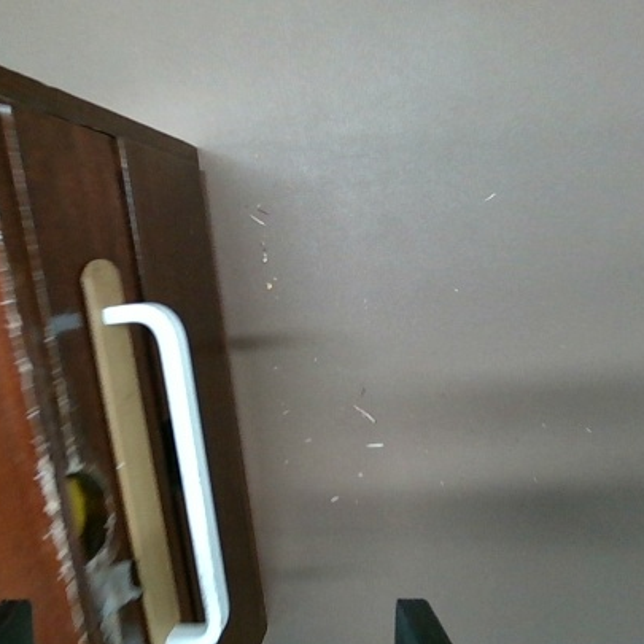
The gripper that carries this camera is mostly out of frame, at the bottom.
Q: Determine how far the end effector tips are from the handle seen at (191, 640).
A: 128 millimeters
